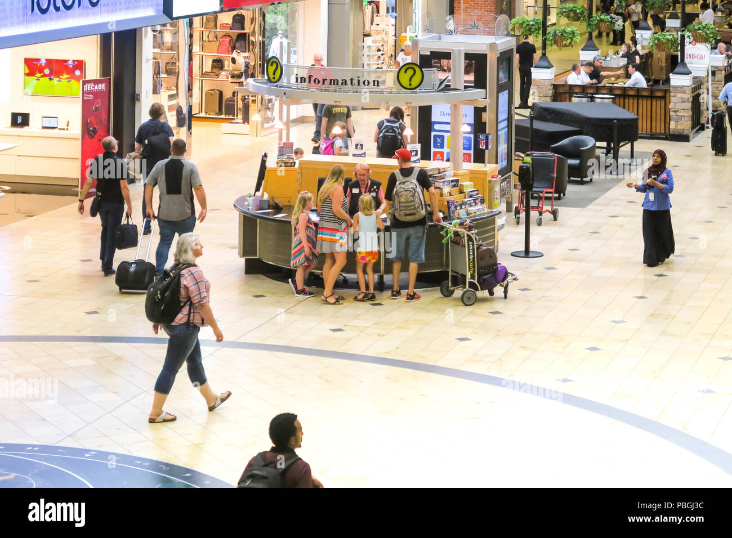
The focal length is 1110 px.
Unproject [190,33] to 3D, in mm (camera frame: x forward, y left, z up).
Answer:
(21297, 3361, 4501)

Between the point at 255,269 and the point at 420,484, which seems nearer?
the point at 420,484

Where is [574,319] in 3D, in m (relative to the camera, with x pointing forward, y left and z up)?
(10.53, -1.97, -0.48)

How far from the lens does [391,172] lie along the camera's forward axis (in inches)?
471

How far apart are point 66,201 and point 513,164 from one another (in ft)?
21.5

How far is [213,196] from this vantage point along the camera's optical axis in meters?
16.5

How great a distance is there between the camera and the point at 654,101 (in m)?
22.9

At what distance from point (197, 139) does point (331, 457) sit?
52.6 feet

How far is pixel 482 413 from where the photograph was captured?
801cm

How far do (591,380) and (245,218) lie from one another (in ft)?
15.6

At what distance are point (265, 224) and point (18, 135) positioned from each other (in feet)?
21.0

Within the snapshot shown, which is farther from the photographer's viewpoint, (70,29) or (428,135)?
(428,135)

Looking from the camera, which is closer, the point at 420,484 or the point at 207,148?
the point at 420,484

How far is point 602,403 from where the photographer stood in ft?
27.0

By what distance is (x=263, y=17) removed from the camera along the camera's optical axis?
24.0 meters

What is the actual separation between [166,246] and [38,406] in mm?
3499

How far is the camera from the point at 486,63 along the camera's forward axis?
15297 mm

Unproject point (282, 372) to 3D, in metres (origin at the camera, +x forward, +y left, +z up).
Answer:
(8.88, 0.67, -0.83)

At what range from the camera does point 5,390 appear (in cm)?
821

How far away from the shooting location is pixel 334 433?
24.8 ft

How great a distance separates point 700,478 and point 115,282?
6.39 meters
